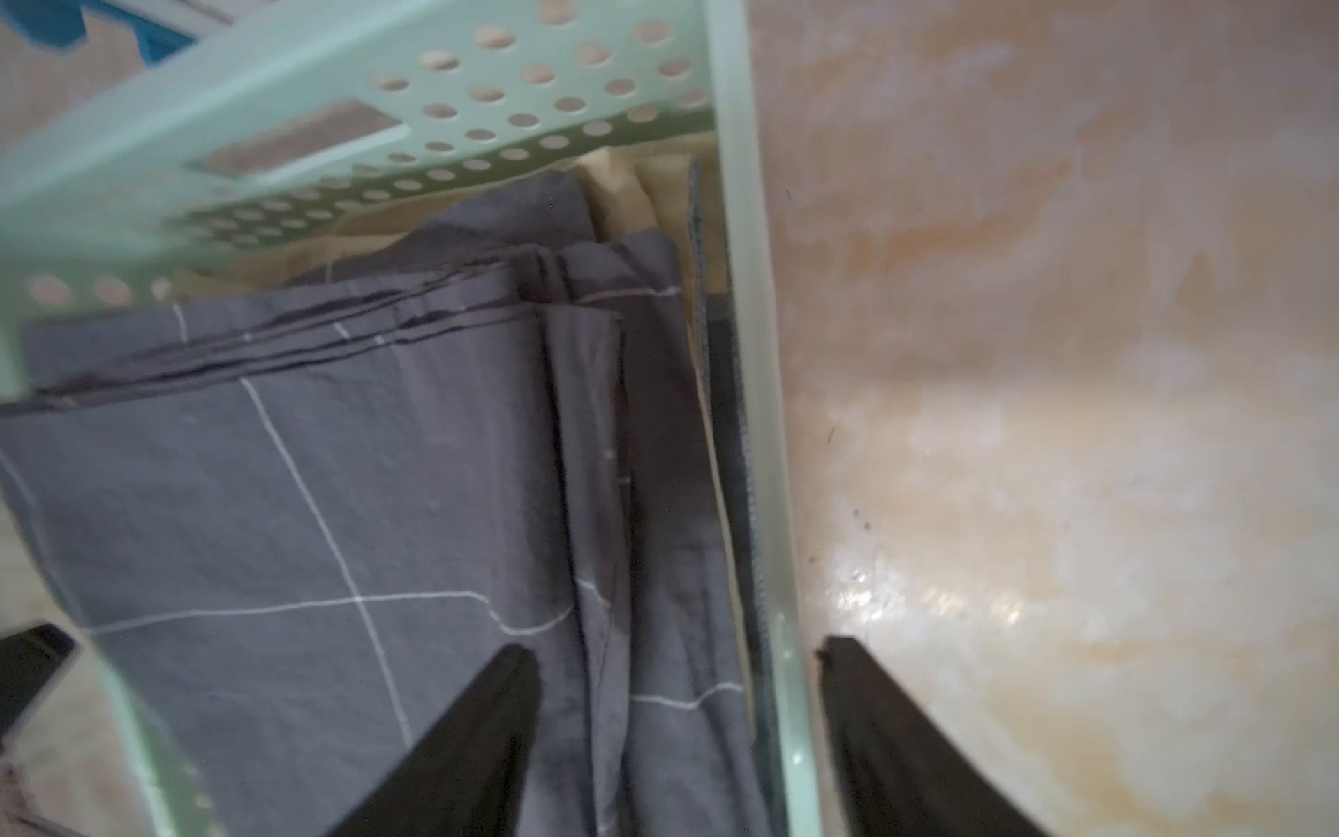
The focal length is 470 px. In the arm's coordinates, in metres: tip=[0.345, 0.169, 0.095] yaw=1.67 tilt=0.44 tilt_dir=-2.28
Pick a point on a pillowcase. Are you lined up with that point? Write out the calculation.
Pillowcase: at (326, 507)
Spot straight below the gripper: (741, 528)
Error right in the picture: about -0.102 m
Error up in the picture: about 0.021 m
Picture right, in the arm's axes = (cos(yaw), sin(yaw)) = (cos(1.67), sin(1.67)) = (-0.099, 0.995)
Picture up, in the arm's axes = (-sin(yaw), cos(yaw)) = (-0.995, -0.099)
Move = error right * picture right + error up * picture up = -0.102 * (-0.099, 0.995) + 0.021 * (-0.995, -0.099) = (-0.011, -0.104) m
Target = tip + move = (0.345, 0.169) + (-0.011, -0.104) = (0.334, 0.065) m
Distance to move = sqrt((-0.011)^2 + (-0.104)^2) = 0.105 m
Lined up (within 0.02 m)? 0.105 >= 0.02, so no
